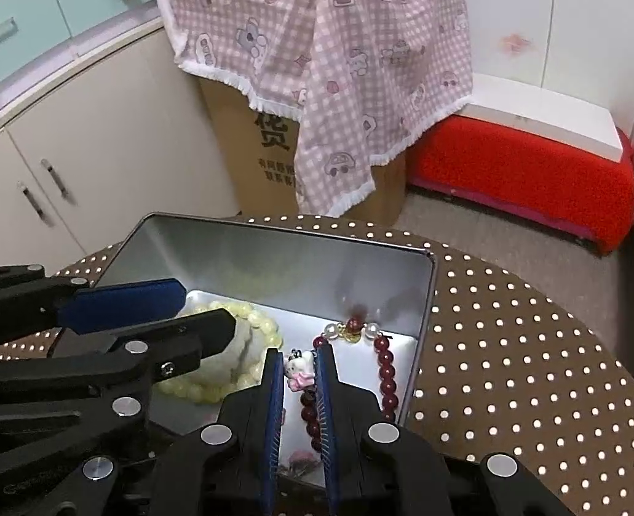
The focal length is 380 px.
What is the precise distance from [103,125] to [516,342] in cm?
87.5

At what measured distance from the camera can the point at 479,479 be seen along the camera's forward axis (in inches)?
2.44

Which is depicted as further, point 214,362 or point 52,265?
point 52,265

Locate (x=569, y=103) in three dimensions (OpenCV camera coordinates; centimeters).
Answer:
(85.5, -52.4, 99.6)

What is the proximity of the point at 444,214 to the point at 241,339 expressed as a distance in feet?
3.891

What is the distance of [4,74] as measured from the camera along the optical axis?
537 millimetres

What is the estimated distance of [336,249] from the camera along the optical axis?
15.9cm

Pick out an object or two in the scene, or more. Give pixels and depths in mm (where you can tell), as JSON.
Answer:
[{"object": "open silver tin", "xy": [242, 255], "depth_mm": 183}, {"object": "dark red bead bracelet", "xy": [387, 371]}, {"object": "pale green bead bracelet", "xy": [187, 390]}, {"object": "jade pendant", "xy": [244, 353], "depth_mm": 190}]

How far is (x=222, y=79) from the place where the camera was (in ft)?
2.590

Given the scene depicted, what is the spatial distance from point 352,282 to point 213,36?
0.800 metres

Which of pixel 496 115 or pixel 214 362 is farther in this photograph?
pixel 496 115

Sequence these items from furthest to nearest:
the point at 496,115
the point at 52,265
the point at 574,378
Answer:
1. the point at 496,115
2. the point at 52,265
3. the point at 574,378

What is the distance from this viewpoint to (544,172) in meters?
0.970

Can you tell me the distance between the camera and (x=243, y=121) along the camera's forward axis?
3.071 feet

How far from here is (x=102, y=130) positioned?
28.74 inches

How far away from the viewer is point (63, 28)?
2.006 ft

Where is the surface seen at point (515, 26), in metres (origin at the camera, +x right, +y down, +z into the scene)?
(0.682, -0.784, 0.982)

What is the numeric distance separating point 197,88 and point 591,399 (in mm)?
1045
